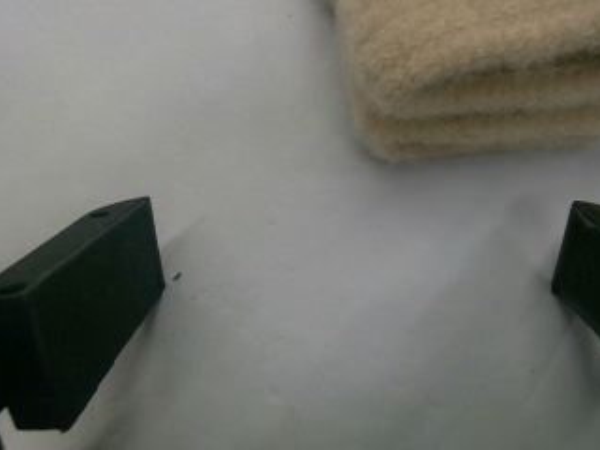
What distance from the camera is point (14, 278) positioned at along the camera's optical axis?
60 millimetres

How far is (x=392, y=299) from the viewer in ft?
0.311

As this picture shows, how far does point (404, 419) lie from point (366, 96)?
6.9 cm

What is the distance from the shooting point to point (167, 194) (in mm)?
109

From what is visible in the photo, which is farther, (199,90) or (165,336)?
(199,90)

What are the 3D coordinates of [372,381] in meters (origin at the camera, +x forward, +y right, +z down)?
(0.088, 0.016, 0.034)

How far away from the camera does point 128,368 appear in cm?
9.2

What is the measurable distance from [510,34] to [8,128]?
0.423ft

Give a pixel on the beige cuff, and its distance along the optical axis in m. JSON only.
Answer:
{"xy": [514, 75], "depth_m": 0.079}

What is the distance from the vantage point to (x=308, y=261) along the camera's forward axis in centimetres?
9.9

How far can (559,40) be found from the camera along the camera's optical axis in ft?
0.230

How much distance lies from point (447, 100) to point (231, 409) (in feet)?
0.259

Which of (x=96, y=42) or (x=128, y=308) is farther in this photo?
(x=96, y=42)

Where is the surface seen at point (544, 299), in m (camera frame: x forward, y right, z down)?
(0.093, 0.059, 0.018)

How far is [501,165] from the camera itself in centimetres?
10.8

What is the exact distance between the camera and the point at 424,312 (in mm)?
93

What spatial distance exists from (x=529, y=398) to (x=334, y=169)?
71mm
